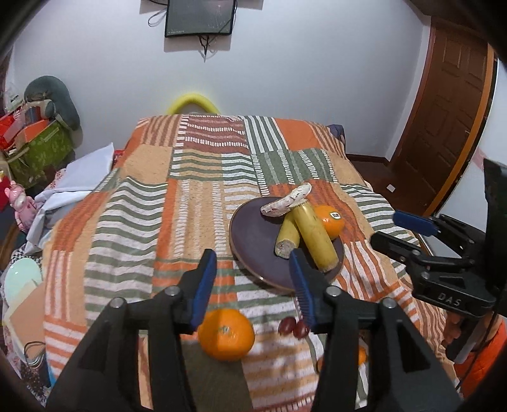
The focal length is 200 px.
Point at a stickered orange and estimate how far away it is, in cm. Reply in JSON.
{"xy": [331, 220], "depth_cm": 29.1}
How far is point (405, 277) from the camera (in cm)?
28.0
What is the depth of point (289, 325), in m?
0.203
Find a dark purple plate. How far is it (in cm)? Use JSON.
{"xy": [253, 234], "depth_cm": 30.3}
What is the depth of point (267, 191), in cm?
41.5
